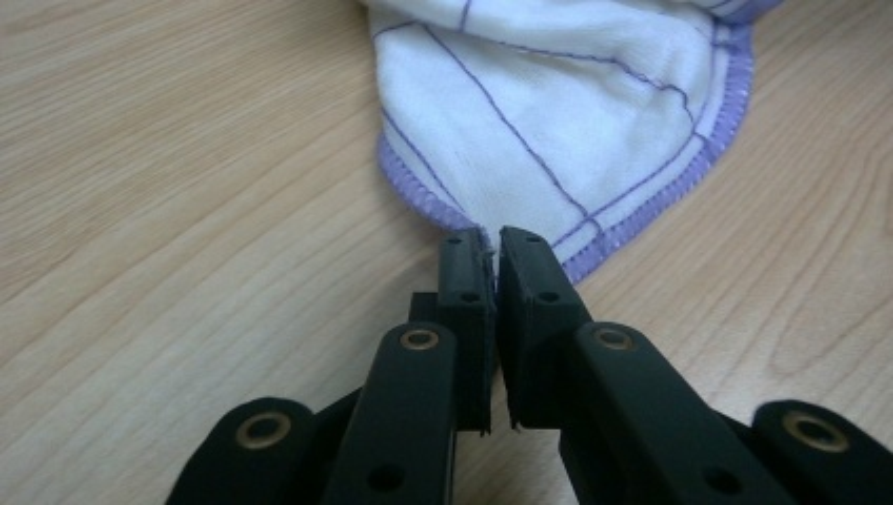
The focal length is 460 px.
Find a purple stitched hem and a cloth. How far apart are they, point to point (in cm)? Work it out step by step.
Purple stitched hem: at (586, 259), depth ≈ 10.5 cm
Cloth: at (565, 102), depth ≈ 12.7 cm
Gap in the image plane ≈ 4.3 cm
Depth gap = 12.7 - 10.5 = 2.2 cm
Distance = √(gap in the image plane² + depth gap²) = √(4.3² + 2.2²) = 4.8 cm
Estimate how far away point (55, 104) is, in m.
0.14
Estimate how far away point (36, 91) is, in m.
0.14
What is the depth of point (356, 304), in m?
0.11
